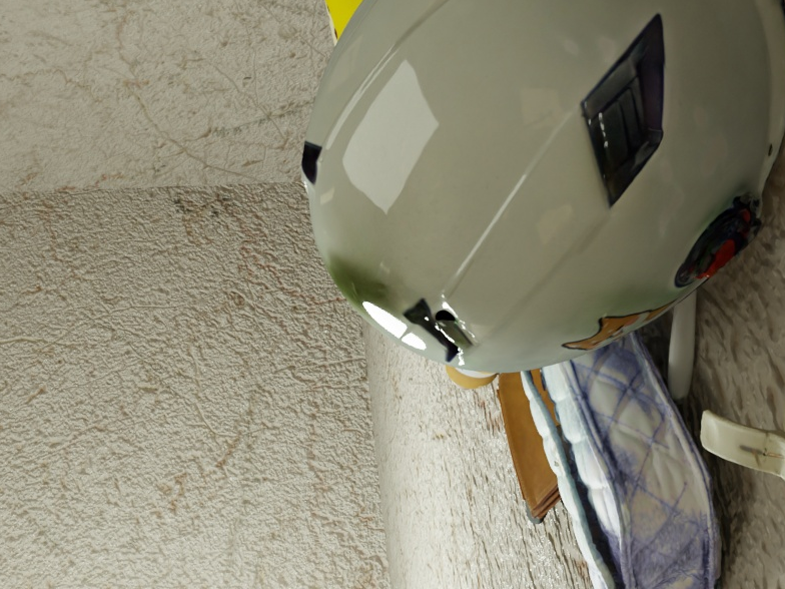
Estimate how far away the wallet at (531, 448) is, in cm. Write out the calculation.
Endpoints: (501, 374), (542, 520)
Actual size: about 12.8 cm
Apparent size = sqrt((542 - 501)^2 + (520 - 374)^2) = 152 px
Focal length: about 920 px
Depth = focal length * actual size / apparent size = 920 * 12.8 / 152 = 77.5 cm
